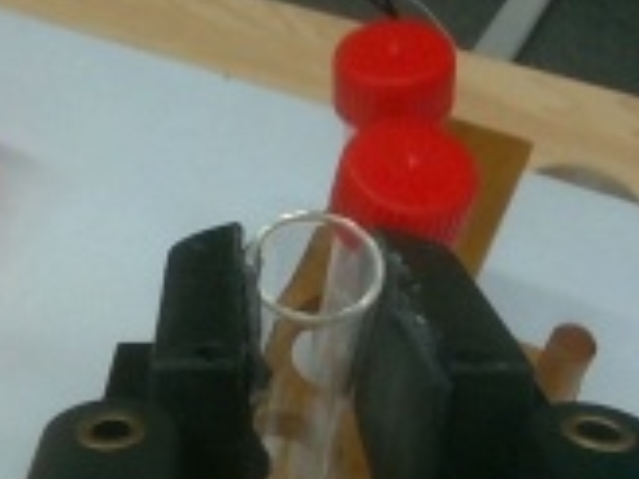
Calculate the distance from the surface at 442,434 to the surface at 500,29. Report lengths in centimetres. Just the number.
152.9
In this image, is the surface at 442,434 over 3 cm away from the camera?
Yes.
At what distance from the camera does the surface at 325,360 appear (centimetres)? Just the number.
9.1
